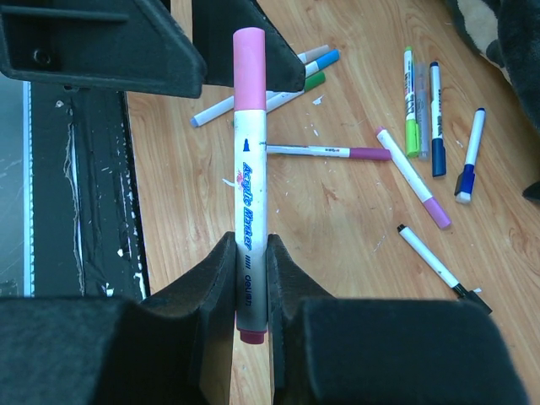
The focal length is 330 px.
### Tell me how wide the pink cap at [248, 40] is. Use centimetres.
1.2

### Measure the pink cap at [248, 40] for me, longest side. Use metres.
0.030

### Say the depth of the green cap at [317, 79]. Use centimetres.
38.3

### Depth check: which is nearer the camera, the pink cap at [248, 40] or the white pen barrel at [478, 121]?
pink cap

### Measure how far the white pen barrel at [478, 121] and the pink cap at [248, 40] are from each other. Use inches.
12.6

